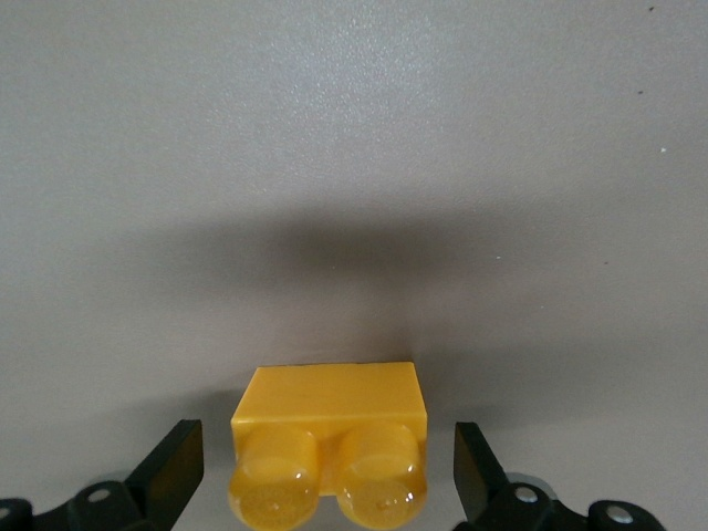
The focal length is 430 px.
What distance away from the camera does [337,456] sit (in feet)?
0.425

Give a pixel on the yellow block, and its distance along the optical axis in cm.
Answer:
[330, 440], 13.2 cm

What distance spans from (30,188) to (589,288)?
209mm

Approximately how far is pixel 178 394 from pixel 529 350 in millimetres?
141

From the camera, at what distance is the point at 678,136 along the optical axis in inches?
5.92

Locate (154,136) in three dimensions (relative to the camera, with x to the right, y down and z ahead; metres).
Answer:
(-0.071, -0.047, 0.149)

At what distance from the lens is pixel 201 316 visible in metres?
0.164

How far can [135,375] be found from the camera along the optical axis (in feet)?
0.557

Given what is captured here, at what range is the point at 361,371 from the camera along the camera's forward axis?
0.524 ft

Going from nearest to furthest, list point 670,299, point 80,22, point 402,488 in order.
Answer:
point 402,488, point 80,22, point 670,299

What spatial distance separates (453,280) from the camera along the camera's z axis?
0.531ft

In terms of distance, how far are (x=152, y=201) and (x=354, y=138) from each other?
0.250 ft

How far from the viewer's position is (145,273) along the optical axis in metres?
0.160

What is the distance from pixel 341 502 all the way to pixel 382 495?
0.040 feet

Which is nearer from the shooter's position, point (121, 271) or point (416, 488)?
point (416, 488)

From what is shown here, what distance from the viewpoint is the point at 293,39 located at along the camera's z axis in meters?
0.142

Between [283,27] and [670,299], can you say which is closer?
[283,27]

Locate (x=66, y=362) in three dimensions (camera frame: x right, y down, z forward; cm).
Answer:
(-11.5, 3.6, 16.8)
